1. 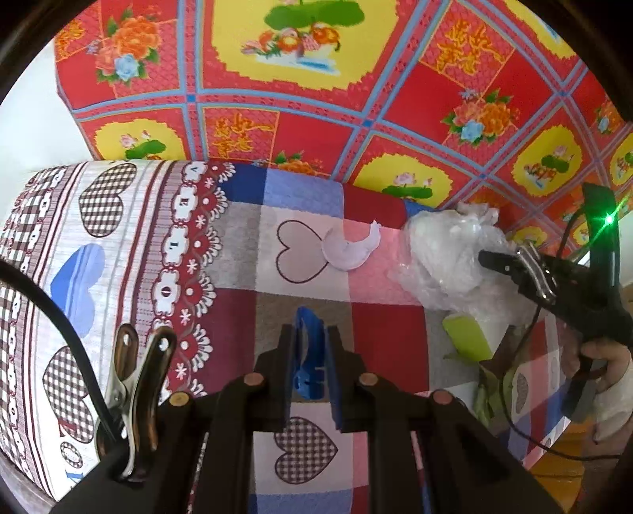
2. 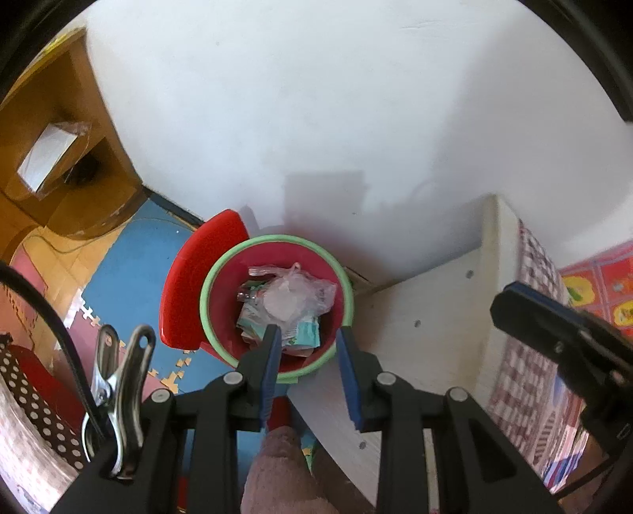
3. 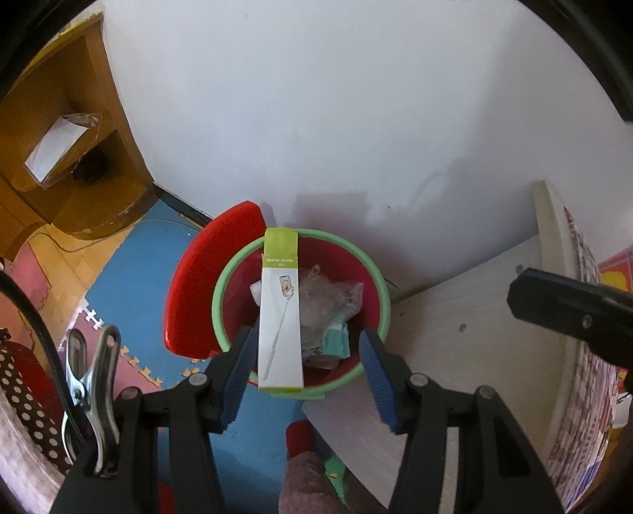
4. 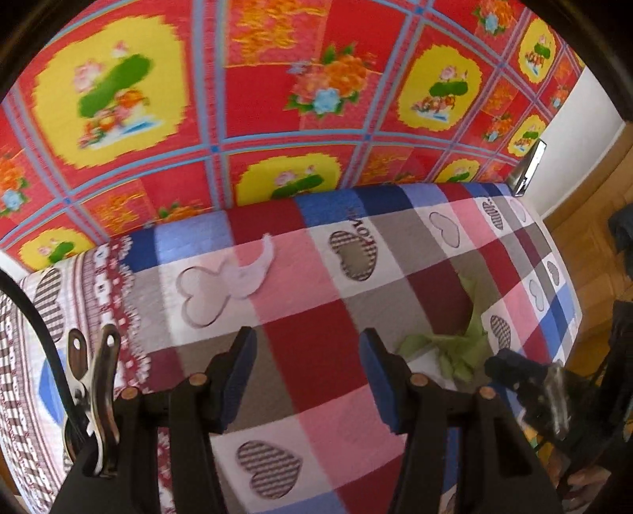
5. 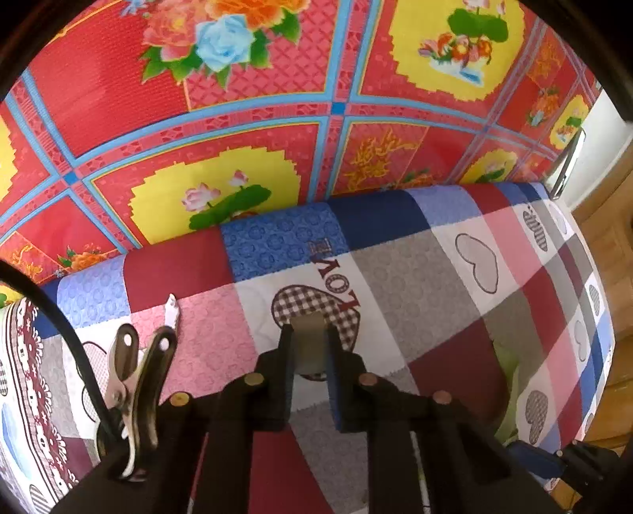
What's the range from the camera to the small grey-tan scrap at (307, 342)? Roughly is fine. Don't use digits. One hundred nineteen millimetres.
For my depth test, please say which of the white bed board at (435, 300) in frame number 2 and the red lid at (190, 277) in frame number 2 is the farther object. The red lid.
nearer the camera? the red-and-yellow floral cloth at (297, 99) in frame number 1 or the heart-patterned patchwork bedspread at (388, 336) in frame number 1 The red-and-yellow floral cloth.
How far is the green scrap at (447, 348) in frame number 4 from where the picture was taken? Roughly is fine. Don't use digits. One hundred ninety-one millimetres.
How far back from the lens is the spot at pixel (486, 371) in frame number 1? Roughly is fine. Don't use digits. One hundred sixty-seven millimetres.
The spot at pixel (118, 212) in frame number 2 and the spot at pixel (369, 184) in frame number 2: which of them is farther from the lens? The spot at pixel (118, 212) in frame number 2.
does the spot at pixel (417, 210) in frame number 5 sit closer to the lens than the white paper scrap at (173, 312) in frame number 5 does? No.
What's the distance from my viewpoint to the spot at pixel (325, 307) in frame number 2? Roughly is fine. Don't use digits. Four hundred twenty-four millimetres.
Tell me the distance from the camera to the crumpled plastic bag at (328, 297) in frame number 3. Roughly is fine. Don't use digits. Four hundred twenty-two millimetres.
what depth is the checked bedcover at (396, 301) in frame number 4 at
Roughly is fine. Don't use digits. Two hundred twenty-one millimetres.
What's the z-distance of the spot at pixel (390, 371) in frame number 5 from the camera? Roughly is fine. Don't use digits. One hundred twenty-four millimetres.
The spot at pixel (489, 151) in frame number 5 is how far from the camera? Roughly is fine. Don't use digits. One hundred sixty-nine millimetres.
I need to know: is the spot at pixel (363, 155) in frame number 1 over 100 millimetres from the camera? Yes.
